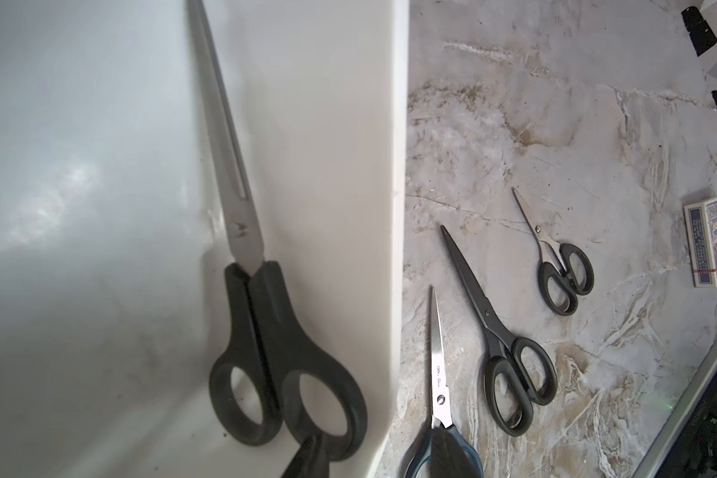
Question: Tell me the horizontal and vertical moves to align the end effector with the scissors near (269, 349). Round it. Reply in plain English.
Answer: Shift 4 cm left and 2 cm up.

